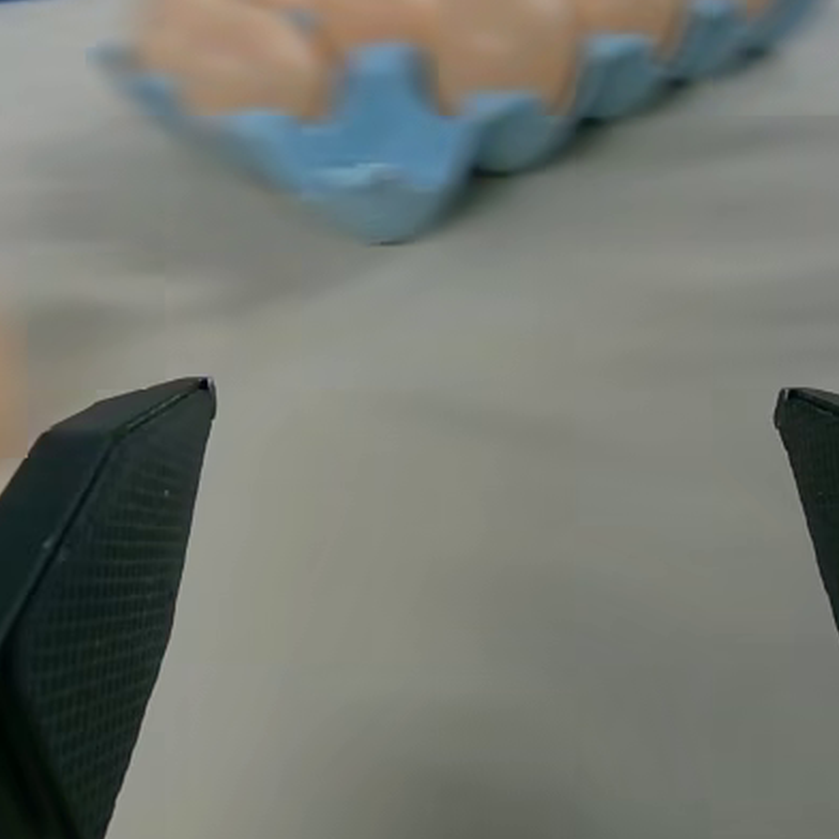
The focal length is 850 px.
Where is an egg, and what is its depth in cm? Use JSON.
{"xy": [508, 24], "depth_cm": 24.2}
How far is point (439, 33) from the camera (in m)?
0.246
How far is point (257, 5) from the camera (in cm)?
26.2
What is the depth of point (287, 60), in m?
0.227
